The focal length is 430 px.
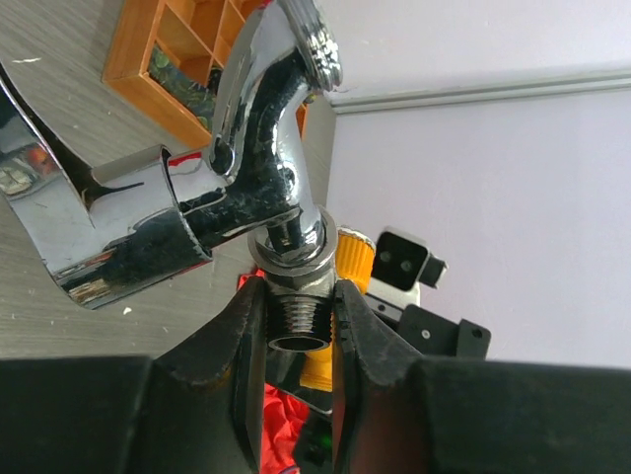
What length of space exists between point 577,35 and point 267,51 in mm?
833

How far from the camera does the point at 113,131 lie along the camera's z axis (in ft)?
1.338

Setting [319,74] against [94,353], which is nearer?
[319,74]

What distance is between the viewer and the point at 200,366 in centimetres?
7.4

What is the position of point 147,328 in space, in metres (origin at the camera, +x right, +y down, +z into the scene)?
(-0.182, 0.099, 0.454)

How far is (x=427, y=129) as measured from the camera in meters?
0.935

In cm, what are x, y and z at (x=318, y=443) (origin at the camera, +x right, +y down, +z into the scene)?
(0.3, 18.1, 37.0)

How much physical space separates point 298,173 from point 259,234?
0.071 feet

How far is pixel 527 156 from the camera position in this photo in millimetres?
848

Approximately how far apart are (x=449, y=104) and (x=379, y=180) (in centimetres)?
21.9

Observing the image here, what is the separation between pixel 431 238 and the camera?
87.1cm

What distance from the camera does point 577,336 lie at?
0.743 meters

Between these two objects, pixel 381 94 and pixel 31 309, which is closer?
pixel 31 309

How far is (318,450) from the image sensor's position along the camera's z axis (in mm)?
367

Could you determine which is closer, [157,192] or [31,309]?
[157,192]

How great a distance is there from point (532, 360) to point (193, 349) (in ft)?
2.654

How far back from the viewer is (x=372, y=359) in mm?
79
